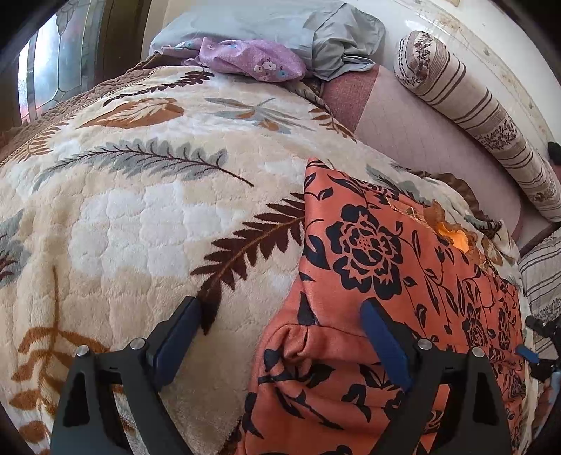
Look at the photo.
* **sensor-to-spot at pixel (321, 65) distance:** 34.8 cm.
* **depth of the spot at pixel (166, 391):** 7.5 cm.
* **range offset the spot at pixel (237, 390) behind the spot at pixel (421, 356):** 2.7 cm.
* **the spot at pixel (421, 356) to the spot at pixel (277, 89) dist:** 45.5 cm.
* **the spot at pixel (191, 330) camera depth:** 9.3 cm.
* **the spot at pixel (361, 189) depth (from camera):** 20.8 cm.
